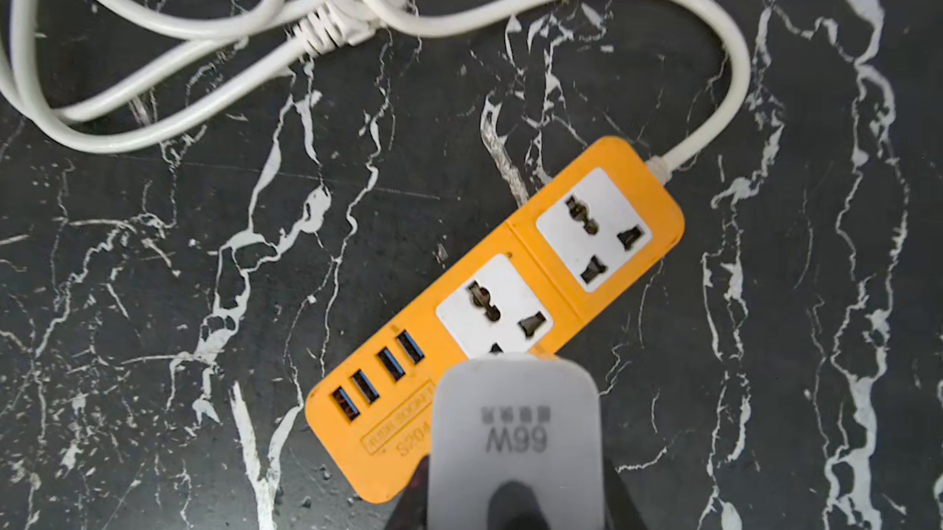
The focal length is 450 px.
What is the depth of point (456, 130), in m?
0.213
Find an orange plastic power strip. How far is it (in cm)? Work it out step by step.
Pixel: (601, 222)
Opposite edges: (334, 459), (653, 175)
Apparent span = √((653 − 334)² + (459 − 175)²) = 427 px
Real span ≈ 15.9 cm
Depth = focal length × real span / apparent span = 450 × 15.9 / 427 = 16.8 cm
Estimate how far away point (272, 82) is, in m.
0.214
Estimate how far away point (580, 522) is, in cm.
7.0
